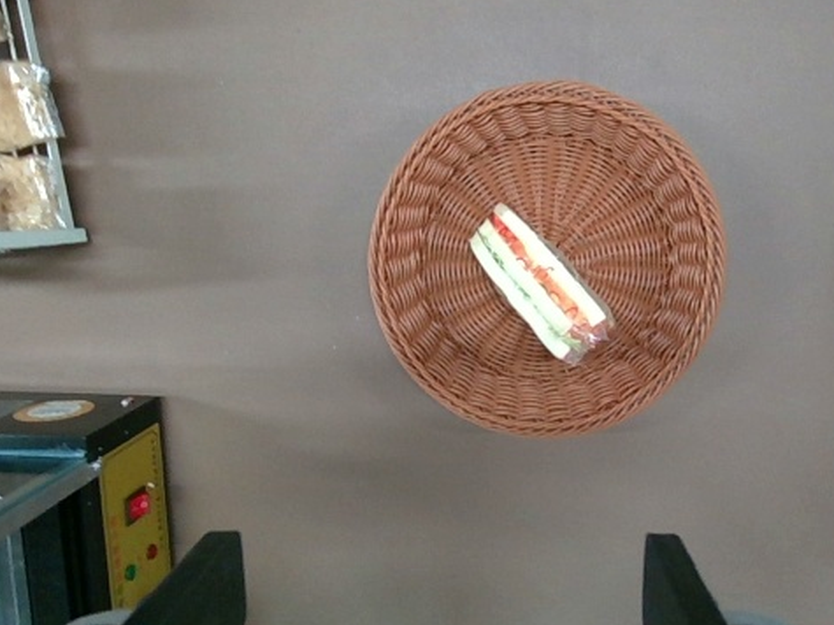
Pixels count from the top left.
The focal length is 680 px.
Which is physically smaller: the basket at pixel 425,334, or the sandwich?
a) the basket b) the sandwich
Answer:
b
How do I get the basket at pixel 425,334 to the location of the sandwich at pixel 541,287? Answer in camera directions: left/right, up/down, forward/back.
a) 0.10 meters to the right; 0.04 meters down; 0.08 meters back b) 0.10 meters to the right; 0.04 meters up; 0.08 meters back c) 0.10 meters to the left; 0.04 meters up; 0.08 meters back d) 0.10 meters to the left; 0.04 meters down; 0.08 meters back
Answer:
b
